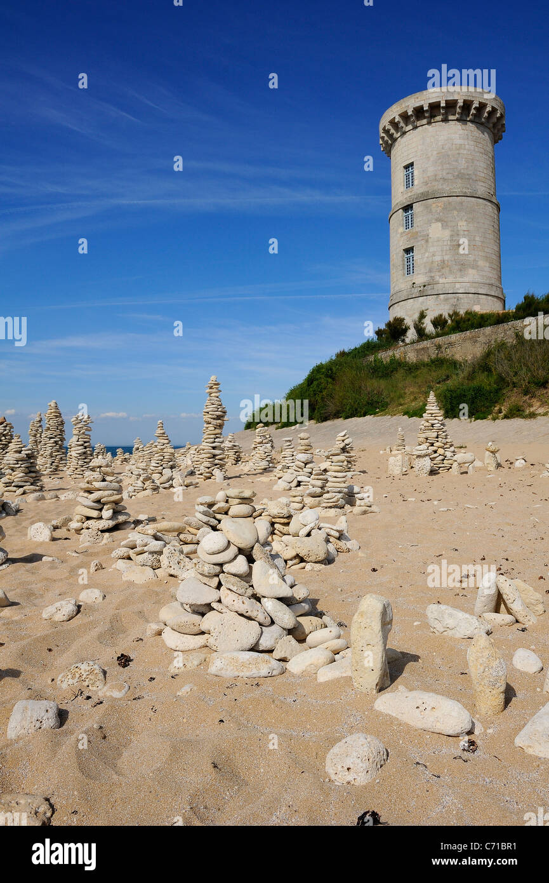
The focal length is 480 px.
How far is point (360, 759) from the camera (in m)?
2.730
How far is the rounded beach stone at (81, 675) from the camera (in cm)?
373.6
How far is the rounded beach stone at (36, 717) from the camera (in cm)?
313.1
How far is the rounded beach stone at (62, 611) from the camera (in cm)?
490.6
